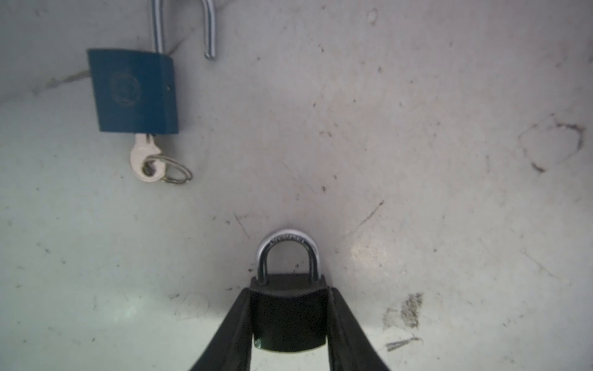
> To slide the blue padlock at [132, 76] away from the black padlock at [289, 298], which way do I push it, right or left, from the camera's view?
Left.
> After a horizontal mirror of the image, is the blue padlock at [132, 76] found to the right or left of the black padlock at [289, 298]?
Right.
